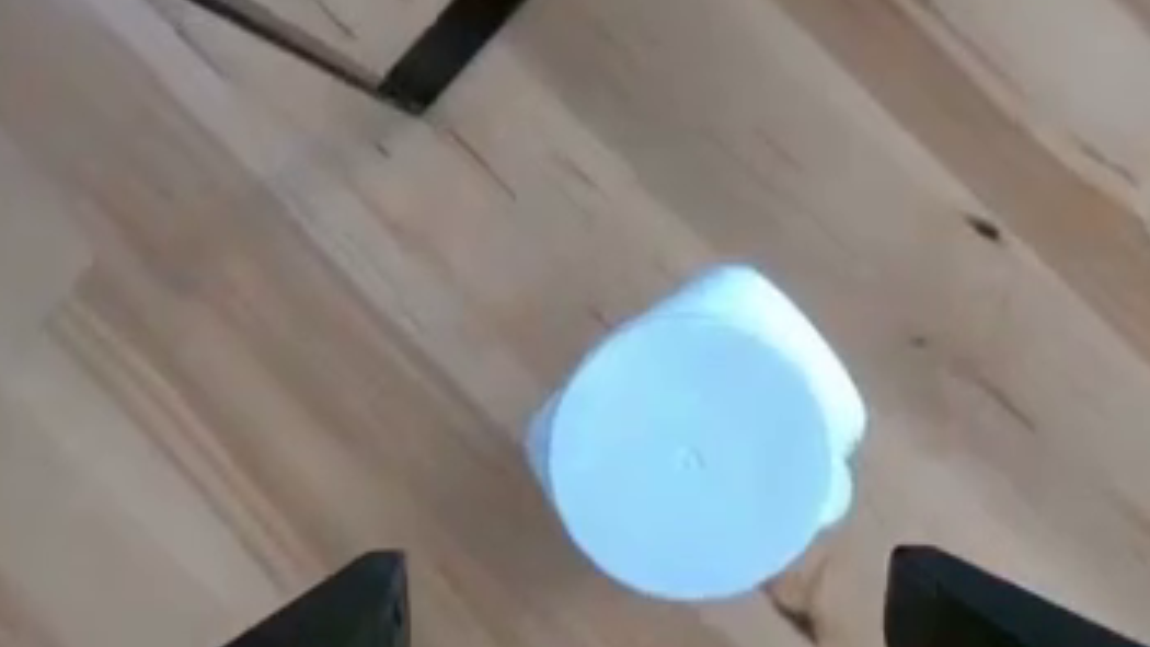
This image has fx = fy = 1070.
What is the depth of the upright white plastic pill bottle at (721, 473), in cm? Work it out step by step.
Physical span ≈ 4.0 cm
Endpoints: (621, 323), (785, 569)
Span in pixels = √((785 - 621)² + (569 - 323)²) = 296 px
Depth = focal length × physical span / span in pixels = 1070 × 4.0 / 296 = 14.5 cm
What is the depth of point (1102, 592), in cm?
22.0
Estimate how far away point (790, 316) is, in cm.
16.8
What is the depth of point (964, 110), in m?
0.215
